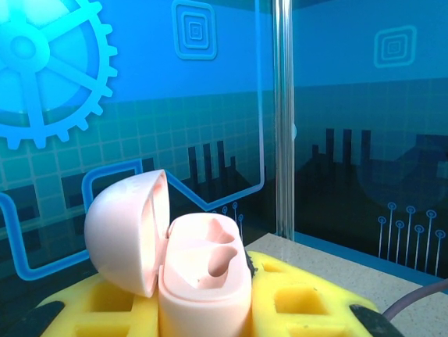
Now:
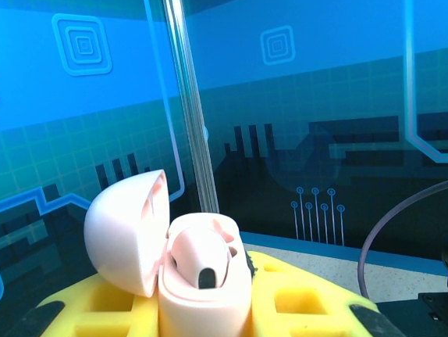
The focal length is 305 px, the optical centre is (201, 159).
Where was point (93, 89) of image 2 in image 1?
[197, 74]
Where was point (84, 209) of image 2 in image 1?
[173, 187]
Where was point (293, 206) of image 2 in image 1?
[380, 222]
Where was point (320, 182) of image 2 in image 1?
[419, 201]
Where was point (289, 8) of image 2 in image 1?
[418, 6]
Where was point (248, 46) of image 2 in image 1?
[359, 45]
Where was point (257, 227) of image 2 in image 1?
[335, 237]
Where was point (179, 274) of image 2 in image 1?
moved
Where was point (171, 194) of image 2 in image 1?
[249, 187]
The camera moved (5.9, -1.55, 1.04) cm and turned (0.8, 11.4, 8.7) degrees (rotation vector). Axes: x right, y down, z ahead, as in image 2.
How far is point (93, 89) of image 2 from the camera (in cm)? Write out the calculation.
In image 1: (197, 74)
Lens distortion: small
With the camera's turn undone = (197, 74) rotated by (-0.8, -11.4, -8.7) degrees = (123, 83)
Shift in x = 123 - 93 = 30 px
Pixels from centre = 123 - 201 = -78 px
Depth = (focal length * move right - pixels from centre * move ahead) / shift = (305 * 5.9 - (-78) * 1.04) / 30 = (1799.5 - (-81.12)) / 30 = 1880.62 / 30 = 62.7 cm
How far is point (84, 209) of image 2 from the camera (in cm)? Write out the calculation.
In image 1: (173, 187)
Lens distortion: small
With the camera's turn undone = (173, 187) rotated by (-0.8, -11.4, -8.7) degrees = (115, 201)
Shift in x = 115 - 84 = 31 px
Pixels from centre = 115 - 201 = -86 px
Depth = (focal length * move right - pixels from centre * move ahead) / shift = (305 * 5.9 - (-86) * 1.04) / 31 = (1799.5 - (-89.44)) / 31 = 1888.94 / 31 = 60.9 cm
